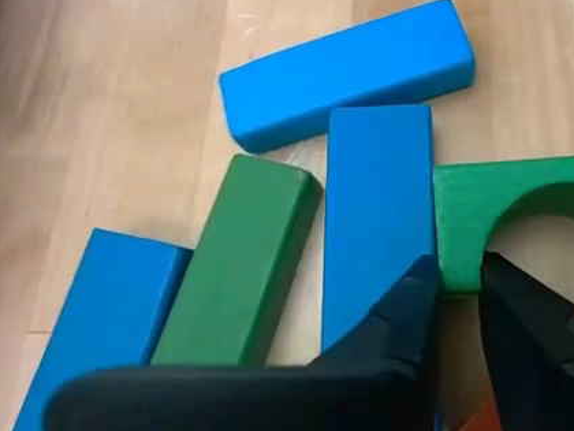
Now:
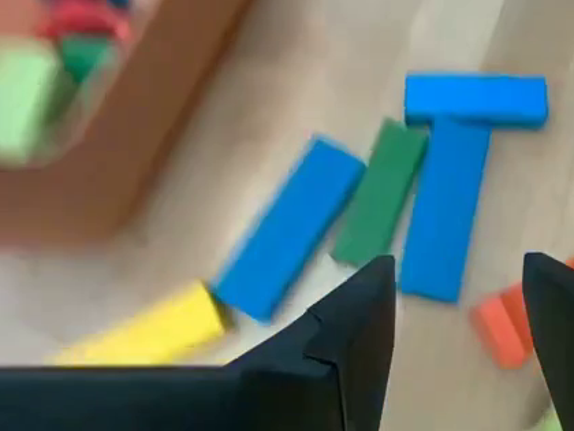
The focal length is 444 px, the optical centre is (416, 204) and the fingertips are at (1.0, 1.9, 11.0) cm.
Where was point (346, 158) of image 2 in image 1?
[155, 243]
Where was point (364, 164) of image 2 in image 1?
[186, 247]
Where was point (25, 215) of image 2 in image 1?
out of view
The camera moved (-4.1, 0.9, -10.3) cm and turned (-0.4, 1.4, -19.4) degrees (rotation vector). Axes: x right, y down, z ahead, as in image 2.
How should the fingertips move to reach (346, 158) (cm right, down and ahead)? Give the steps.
Match in image 1: (155, 243)
Lens distortion: small
With the camera's turn undone = (155, 243) rotated by (0.4, -1.4, 19.4) degrees = (143, 148)
Parallax in x = 143 - 346 = -203 px
Pixels from centre = 143 - 416 = -273 px
Depth = (focal length · move right - pixels from centre · move ahead) / parallax = (444 · (-4.1) - (-273) · (-10.3)) / (-203) = (-1820.4 - 2811.9) / (-203) = -4632.3 / (-203) = 22.8 cm
Right of the camera = (x - centre x) · depth / focal length = (346 - 416) · 22.8 / 444 = -3.6 cm
Down from the camera = (y - centre y) · depth / focal length = (158 - 204) · 22.8 / 444 = -2.4 cm
Offset = (right, down, depth) - fingertips = (-3.6, -2.4, 22.8) - (1.0, 1.9, 11.0) = (-4.6, -4.3, 11.8) cm
Between the fingers? no
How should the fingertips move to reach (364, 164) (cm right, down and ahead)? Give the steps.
Match in image 1: (186, 247)
Lens distortion: small
With the camera's turn undone = (186, 247) rotated by (0.4, -1.4, 19.4) degrees = (172, 163)
Parallax in x = 172 - 364 = -192 px
Pixels from centre = 172 - 416 = -244 px
Depth = (focal length · move right - pixels from centre · move ahead) / parallax = (444 · (-4.1) - (-244) · (-10.3)) / (-192) = (-1820.4 - 2513.2) / (-192) = -4333.6 / (-192) = 22.6 cm
Right of the camera = (x - centre x) · depth / focal length = (364 - 416) · 22.6 / 444 = -2.6 cm
Down from the camera = (y - centre y) · depth / focal length = (164 - 204) · 22.6 / 444 = -2.0 cm
Offset = (right, down, depth) - fingertips = (-2.6, -2.0, 22.6) - (1.0, 1.9, 11.0) = (-3.6, -3.9, 11.6) cm
Between the fingers? no
